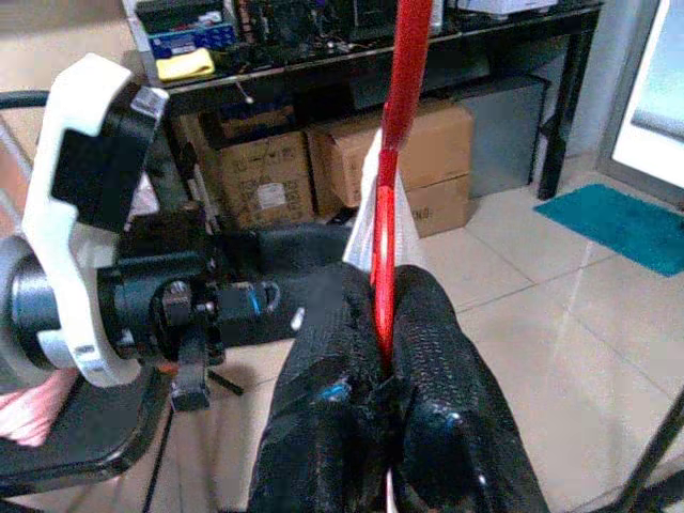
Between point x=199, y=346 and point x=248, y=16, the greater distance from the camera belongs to point x=248, y=16.
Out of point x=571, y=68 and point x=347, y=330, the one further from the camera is point x=571, y=68.
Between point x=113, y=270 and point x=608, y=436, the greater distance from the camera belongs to point x=608, y=436.
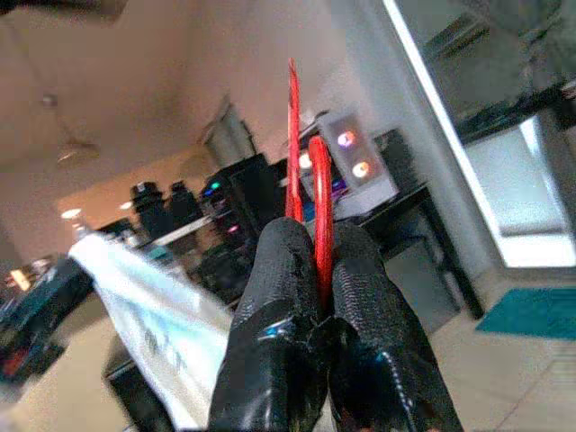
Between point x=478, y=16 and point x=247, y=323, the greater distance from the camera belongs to point x=478, y=16.
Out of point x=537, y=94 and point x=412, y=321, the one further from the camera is point x=537, y=94.
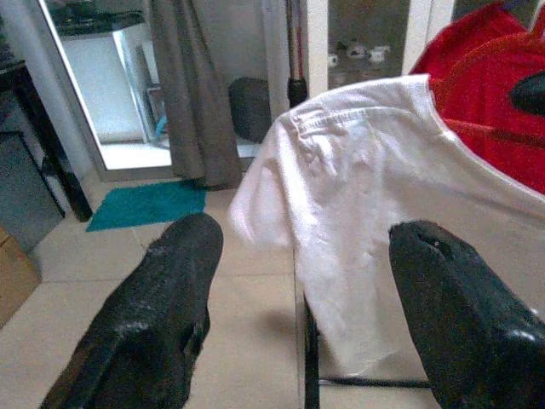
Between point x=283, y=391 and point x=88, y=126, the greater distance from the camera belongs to point x=88, y=126.
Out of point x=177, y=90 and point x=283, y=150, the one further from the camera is point x=177, y=90.
